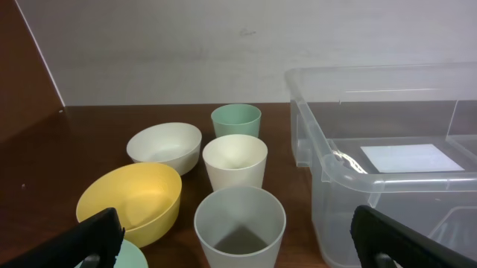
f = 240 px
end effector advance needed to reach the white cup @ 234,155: 21 cm.
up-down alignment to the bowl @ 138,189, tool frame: Down: 15 cm.
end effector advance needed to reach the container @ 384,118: 32 cm.
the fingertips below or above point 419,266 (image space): Above.
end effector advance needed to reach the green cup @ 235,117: 31 cm.
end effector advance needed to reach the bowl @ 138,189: 20 cm.
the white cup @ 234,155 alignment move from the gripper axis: Left: 1 cm; down: 10 cm.
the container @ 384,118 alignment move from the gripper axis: Right: 25 cm; down: 9 cm.
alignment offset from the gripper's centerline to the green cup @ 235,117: Left: 1 cm; down: 8 cm.
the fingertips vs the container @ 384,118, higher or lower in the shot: Lower.
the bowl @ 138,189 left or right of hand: Left.
